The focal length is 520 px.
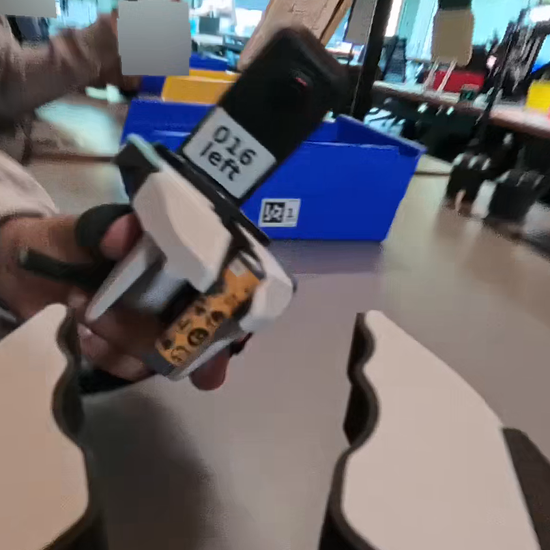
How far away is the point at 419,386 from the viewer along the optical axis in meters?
0.102

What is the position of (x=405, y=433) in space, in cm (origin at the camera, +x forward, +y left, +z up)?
(8.9, -2.2, -2.7)

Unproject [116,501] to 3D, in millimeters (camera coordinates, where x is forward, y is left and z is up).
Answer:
(221, 73, -104)

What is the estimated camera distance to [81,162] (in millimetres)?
756

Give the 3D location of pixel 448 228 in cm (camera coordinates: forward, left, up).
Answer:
(70.8, -21.4, 5.2)

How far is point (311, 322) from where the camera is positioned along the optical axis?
0.414 m

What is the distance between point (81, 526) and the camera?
0.065 metres

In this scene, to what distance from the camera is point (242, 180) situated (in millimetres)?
286

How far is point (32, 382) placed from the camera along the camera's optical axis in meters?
0.092

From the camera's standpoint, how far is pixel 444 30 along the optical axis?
2.888 m

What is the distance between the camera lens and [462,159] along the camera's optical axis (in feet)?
2.821

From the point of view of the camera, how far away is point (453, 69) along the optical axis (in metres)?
2.963
